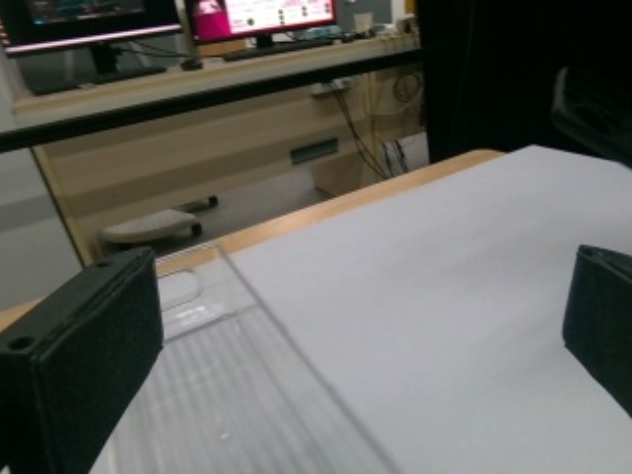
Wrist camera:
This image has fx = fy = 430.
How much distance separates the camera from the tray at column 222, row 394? 304 millimeters
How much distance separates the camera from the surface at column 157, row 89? 1297 millimeters
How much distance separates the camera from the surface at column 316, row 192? 2285 millimeters
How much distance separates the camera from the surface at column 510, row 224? 470 millimeters
